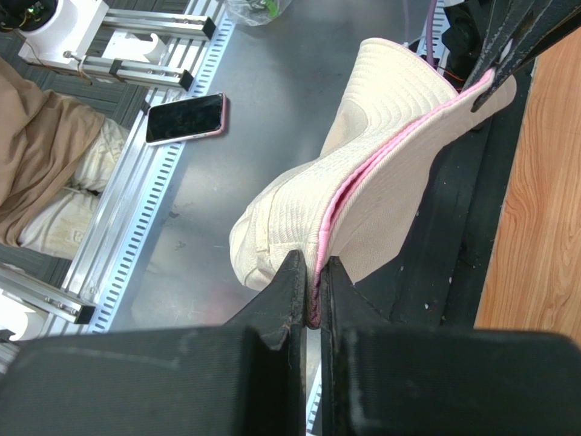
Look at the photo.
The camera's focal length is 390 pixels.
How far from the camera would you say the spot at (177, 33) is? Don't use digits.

Seven hundred fifty-five millimetres

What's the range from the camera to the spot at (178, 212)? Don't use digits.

Six hundred fifty-three millimetres

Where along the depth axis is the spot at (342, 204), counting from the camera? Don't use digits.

One hundred forty-eight millimetres

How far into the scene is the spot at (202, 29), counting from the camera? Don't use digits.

Seven hundred eighteen millimetres

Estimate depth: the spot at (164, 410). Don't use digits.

Thirty-one millimetres

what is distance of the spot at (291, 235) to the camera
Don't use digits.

One hundred fifty-eight millimetres

